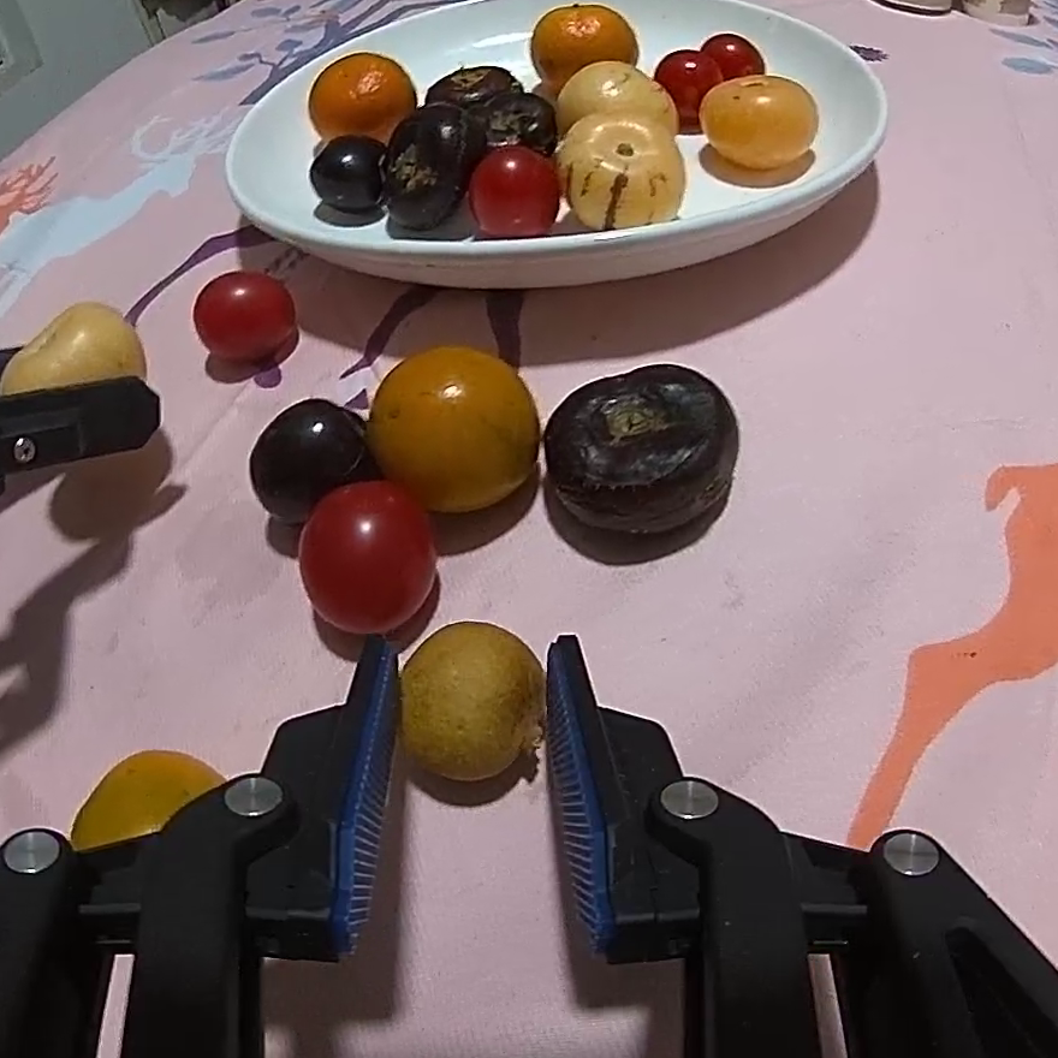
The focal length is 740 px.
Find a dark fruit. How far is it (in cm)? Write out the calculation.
Location: (639, 452)
Opposite edges: (548, 480), (736, 425)
Size in pixels = √((736 - 548)² + (480 - 425)²) = 196 px
True size ≈ 4.2 cm
Depth = focal length × true size / size in pixels = 740 × 4.2 / 196 = 15.9 cm
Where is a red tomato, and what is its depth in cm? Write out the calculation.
Location: (364, 551)
Opposite edges: (298, 557), (435, 557)
Size in pixels = 435 - 298 = 137 px
True size ≈ 2.8 cm
Depth = focal length × true size / size in pixels = 740 × 2.8 / 137 = 15.1 cm
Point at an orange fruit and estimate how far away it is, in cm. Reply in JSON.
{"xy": [364, 94], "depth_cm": 26.3}
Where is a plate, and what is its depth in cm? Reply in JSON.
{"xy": [272, 149], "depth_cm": 28.2}
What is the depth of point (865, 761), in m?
0.12
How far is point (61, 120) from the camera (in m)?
0.47
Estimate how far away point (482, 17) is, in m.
0.34
